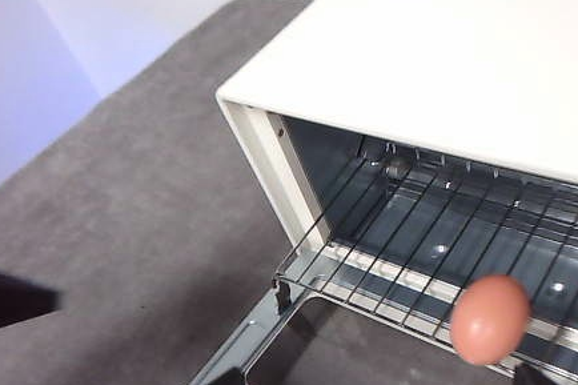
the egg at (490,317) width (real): 5.9 centimeters
